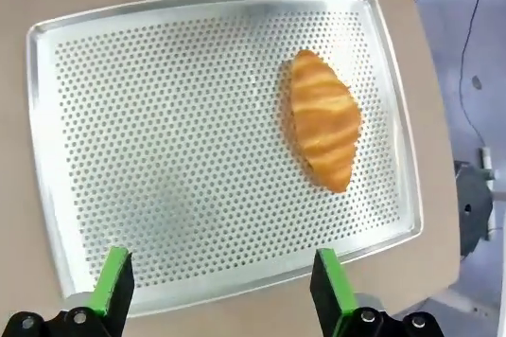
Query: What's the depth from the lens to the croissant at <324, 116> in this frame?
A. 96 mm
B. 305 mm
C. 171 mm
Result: B
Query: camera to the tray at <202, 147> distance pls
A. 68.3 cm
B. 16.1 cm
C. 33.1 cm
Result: C
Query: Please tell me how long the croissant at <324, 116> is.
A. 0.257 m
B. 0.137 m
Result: B
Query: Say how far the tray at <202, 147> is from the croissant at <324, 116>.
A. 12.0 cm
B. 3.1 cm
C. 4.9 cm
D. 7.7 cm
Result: A
